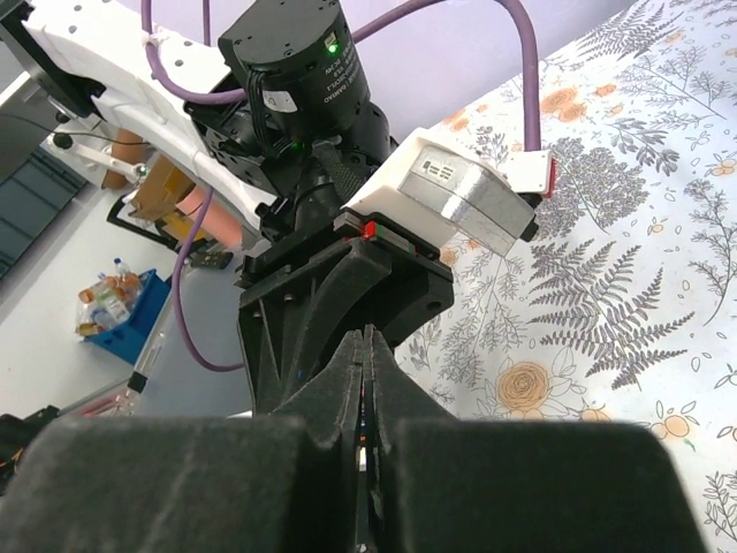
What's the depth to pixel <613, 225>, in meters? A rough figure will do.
Around 0.37 meters.
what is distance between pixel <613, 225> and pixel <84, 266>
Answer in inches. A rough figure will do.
Best guess: 99 inches.
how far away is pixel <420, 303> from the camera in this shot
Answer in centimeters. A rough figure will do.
Around 22 centimeters.
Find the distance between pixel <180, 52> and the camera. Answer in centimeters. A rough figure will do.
Its depth is about 32 centimeters.
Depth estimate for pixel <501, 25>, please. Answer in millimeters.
Pixel <501, 25> sits about 602 millimeters away.
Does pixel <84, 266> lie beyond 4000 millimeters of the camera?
nope
